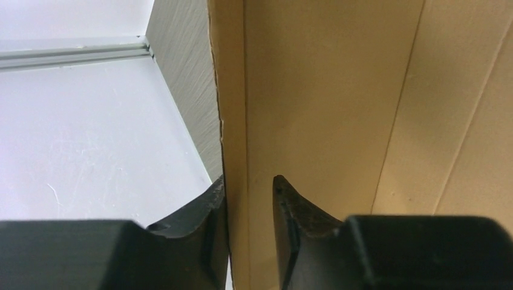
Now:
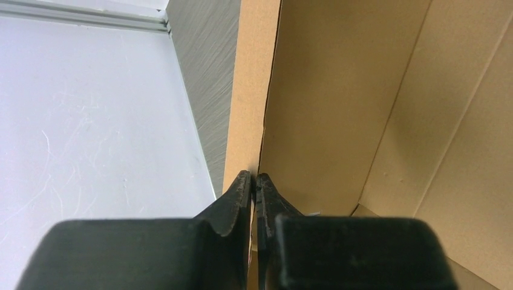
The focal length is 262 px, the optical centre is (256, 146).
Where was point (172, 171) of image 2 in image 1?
[180, 197]
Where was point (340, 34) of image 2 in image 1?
[339, 106]
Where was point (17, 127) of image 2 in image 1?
[22, 185]
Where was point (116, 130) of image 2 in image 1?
[119, 167]
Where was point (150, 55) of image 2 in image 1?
[138, 83]
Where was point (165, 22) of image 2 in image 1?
[147, 46]
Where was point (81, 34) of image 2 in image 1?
[66, 76]
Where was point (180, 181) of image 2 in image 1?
hidden
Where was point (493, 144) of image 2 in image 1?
[495, 181]
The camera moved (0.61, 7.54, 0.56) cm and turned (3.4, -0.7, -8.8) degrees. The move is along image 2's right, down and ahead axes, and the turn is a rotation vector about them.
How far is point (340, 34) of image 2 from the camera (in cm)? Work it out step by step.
Same point in image 1: (339, 106)
Lens distortion: small
Corrected for the turn = (339, 106) rotated by (-3.4, 0.7, 8.8) degrees = (346, 135)
Shift in y = 135 - 34 = 101 px
Pixels from centre = 135 - 146 = -11 px
Depth = (focal length × move down - pixels from centre × move ahead) / shift = (262 × 7.54 - (-11) × 0.56) / 101 = (1975.48 - (-6.16)) / 101 = 1981.64 / 101 = 19.6 cm
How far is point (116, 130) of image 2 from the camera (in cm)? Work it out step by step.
Same point in image 1: (119, 167)
Lens distortion: small
Corrected for the turn = (119, 167) rotated by (-3.4, 0.7, 8.8) degrees = (120, 162)
Shift in y = 162 - 130 = 32 px
Pixels from centre = 162 - 146 = 16 px
Depth = (focal length × move down - pixels from centre × move ahead) / shift = (262 × 7.54 - 16 × 0.56) / 32 = (1975.48 - 8.96) / 32 = 1966.52 / 32 = 61.5 cm
